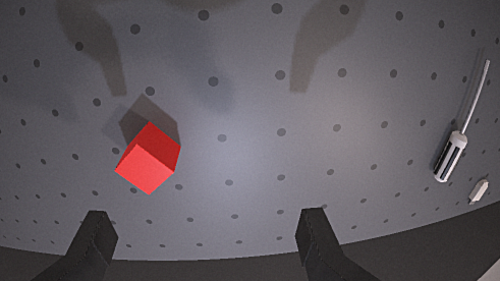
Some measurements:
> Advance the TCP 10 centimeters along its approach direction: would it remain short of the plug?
no
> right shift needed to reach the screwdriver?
yes
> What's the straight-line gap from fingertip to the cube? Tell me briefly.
Straight-line range from the fingertips to the cube: 5.6 centimeters.
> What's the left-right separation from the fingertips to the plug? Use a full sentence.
To be in line with the plug, the fingertips should slide 33.3 centimeters to the right.
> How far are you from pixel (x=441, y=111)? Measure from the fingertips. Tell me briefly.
Straight-line range from the fingertips to pixel (x=441, y=111): 21.0 centimeters.
